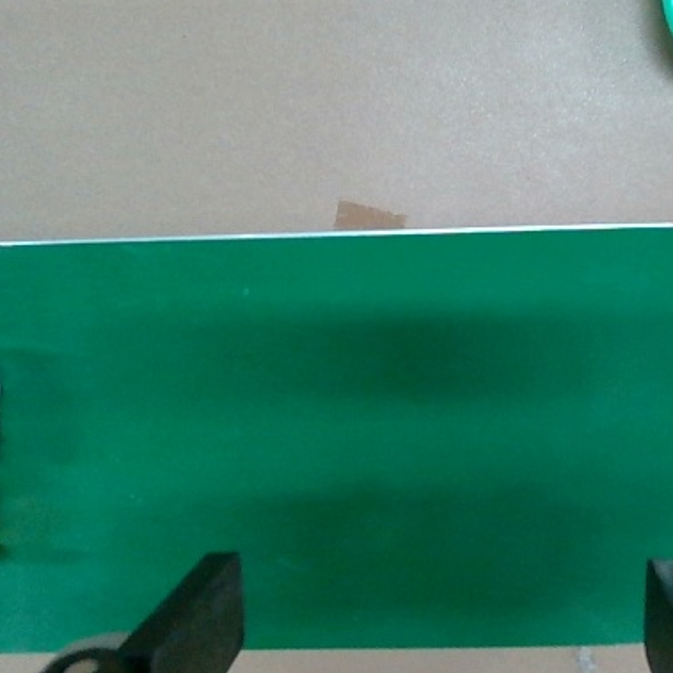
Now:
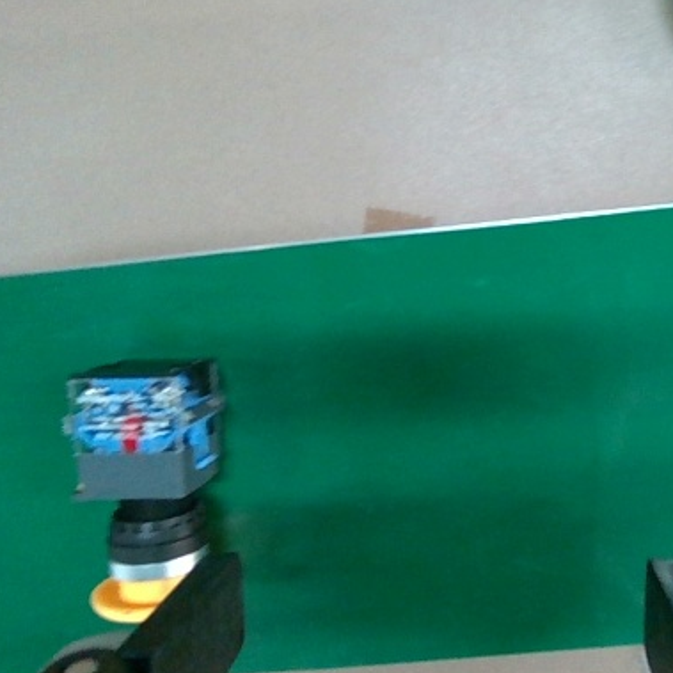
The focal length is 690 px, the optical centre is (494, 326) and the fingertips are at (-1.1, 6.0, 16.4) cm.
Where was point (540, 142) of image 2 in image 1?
[514, 150]
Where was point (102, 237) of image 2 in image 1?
[73, 210]
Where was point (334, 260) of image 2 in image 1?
[315, 254]
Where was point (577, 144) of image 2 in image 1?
[550, 155]
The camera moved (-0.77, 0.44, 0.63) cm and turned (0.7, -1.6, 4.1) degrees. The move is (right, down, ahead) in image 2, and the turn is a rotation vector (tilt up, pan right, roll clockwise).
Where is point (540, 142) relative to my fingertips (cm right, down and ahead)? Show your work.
In image 1: (514, 150)
Lens distortion: small
Corrected for the turn = (514, 150) rotated by (-0.7, 1.6, -4.1) degrees = (521, 157)
Disparity in x = 521 - 540 = -19 px
Pixels from centre = 521 - 494 = 27 px
Depth = (focal length · move right - pixels from centre · move ahead) / disparity = (690 · (-0.77) - 27 · 0.63) / (-19) = (-531.3 - 17.01) / (-19) = -548.31 / (-19) = 28.9 cm
Right of the camera = (x - centre x) · depth / focal length = (540 - 494) · 28.9 / 690 = 1.9 cm
Down from the camera = (y - centre y) · depth / focal length = (142 - 326) · 28.9 / 690 = -7.7 cm
From the fingertips = (right, down, depth) - fingertips = (1.9, -7.7, 28.9) - (-1.1, 6.0, 16.4) = (3.0, -13.7, 12.5) cm
Between the fingers? no
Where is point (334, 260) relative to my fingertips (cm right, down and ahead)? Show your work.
In image 1: (315, 254)
Lens distortion: small
Corrected for the turn = (315, 254) rotated by (-0.7, 1.6, -4.1) degrees = (331, 275)
Disparity in y = 275 - 260 = 15 px
Pixels from centre = 275 - 326 = -51 px
Depth = (focal length · move down - pixels from centre · move ahead) / disparity = (690 · 0.44 - (-51) · 0.63) / 15 = (303.6 - (-32.13)) / 15 = 335.73 / 15 = 22.4 cm
Right of the camera = (x - centre x) · depth / focal length = (334 - 494) · 22.4 / 690 = -5.2 cm
Down from the camera = (y - centre y) · depth / focal length = (260 - 326) · 22.4 / 690 = -2.1 cm
From the fingertips = (right, down, depth) - fingertips = (-5.2, -2.1, 22.4) - (-1.1, 6.0, 16.4) = (-4.1, -8.1, 6.0) cm
Between the fingers? no
